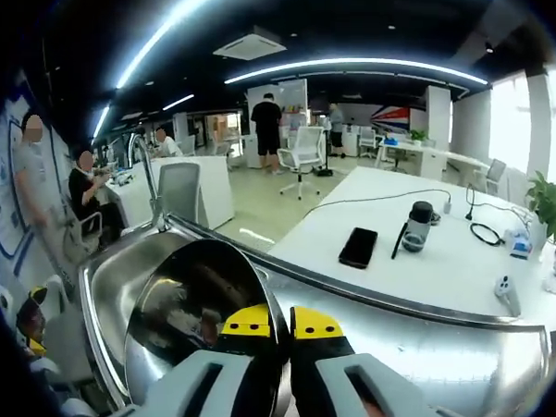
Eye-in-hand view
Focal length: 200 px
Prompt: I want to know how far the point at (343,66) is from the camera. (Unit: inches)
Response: 141 in

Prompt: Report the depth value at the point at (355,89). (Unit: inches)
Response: 185 in

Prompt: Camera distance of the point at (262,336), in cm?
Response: 7 cm

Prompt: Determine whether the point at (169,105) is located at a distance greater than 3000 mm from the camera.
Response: Yes

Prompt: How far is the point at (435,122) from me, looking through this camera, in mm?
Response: 3565 mm

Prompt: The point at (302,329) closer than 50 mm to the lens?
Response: No

